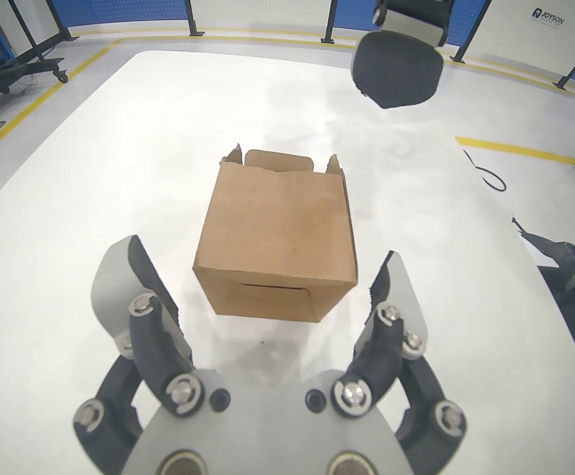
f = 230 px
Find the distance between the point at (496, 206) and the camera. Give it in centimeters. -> Roughly 28.5 cm.
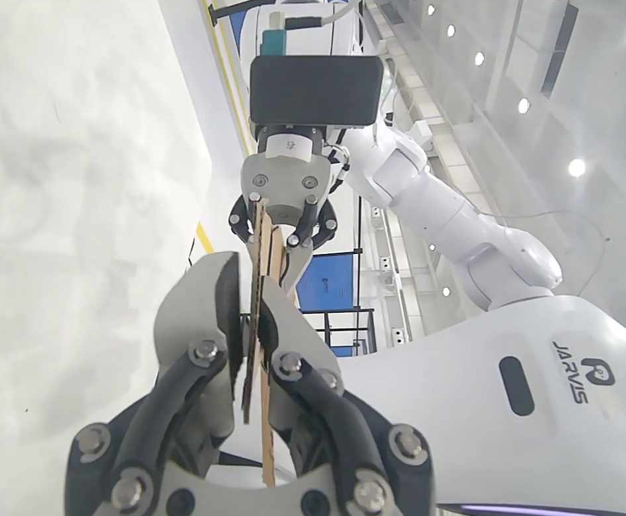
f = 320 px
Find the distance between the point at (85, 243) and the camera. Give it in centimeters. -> Roughly 28.1 cm.
